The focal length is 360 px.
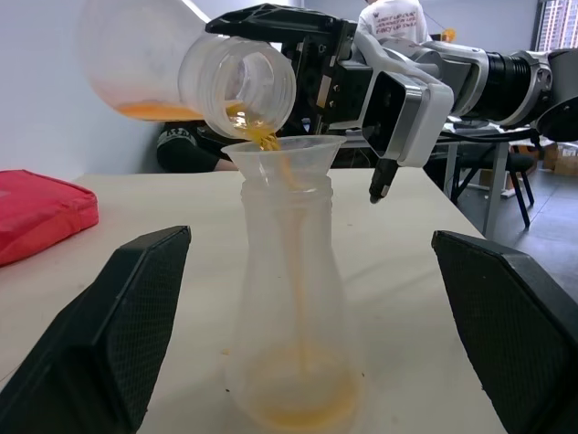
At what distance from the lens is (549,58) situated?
0.296 meters

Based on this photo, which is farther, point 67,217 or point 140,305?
point 67,217

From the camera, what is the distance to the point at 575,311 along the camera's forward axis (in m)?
0.061

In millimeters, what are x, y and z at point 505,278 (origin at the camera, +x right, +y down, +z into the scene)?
(42, 12, 70)

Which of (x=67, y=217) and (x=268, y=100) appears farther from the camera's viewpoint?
(x=67, y=217)

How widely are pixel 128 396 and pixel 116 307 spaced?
17mm

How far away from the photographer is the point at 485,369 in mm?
76

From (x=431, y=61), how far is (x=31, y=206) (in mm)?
500

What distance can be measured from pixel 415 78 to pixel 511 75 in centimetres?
14.1

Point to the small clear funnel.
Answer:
(284, 156)

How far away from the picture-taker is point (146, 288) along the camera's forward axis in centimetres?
7.0

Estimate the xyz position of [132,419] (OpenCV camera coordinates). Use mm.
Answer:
(-29, 38, 66)

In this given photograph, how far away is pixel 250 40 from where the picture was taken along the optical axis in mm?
172

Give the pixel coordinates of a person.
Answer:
[398, 16]

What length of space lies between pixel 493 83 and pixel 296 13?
0.188 meters

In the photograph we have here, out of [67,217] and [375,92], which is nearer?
[375,92]

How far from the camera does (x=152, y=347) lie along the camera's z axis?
0.072 metres

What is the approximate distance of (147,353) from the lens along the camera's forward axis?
0.070m

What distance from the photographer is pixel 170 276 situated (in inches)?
3.27
